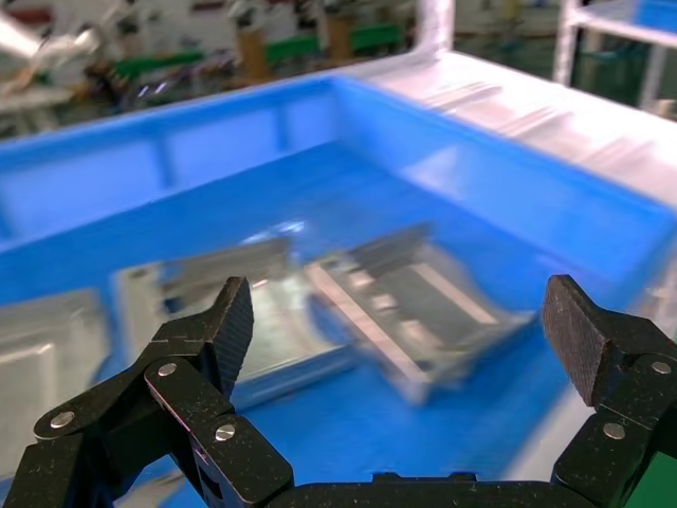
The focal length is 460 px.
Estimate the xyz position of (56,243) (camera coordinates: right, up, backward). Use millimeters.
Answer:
(-220, 8, -370)

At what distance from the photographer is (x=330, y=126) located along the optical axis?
522mm

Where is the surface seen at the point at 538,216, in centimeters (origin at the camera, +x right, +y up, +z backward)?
(16.1, 3.0, -36.0)

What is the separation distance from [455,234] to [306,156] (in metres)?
0.200

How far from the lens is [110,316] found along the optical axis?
0.305 m

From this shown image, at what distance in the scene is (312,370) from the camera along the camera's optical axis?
26.0cm

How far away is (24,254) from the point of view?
35.9cm

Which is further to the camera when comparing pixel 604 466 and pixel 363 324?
pixel 363 324

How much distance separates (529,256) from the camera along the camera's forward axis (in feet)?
1.157

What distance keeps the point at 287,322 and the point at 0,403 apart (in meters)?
0.157

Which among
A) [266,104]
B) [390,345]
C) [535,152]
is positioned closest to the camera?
[390,345]

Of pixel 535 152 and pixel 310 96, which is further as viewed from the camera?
pixel 310 96

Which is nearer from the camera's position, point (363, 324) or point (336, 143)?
point (363, 324)

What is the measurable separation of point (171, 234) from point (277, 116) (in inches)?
6.77

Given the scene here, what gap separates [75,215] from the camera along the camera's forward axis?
386 millimetres

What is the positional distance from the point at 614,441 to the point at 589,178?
288 mm

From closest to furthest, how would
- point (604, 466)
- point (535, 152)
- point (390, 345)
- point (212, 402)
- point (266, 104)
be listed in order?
point (604, 466), point (212, 402), point (390, 345), point (535, 152), point (266, 104)

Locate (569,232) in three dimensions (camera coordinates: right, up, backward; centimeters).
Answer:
(17.7, 1.7, -34.2)

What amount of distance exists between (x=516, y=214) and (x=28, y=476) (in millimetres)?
364

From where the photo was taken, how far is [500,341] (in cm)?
27.3

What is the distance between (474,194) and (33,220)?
359 millimetres

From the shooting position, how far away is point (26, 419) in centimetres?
24.3

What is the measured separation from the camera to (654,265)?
0.814 ft
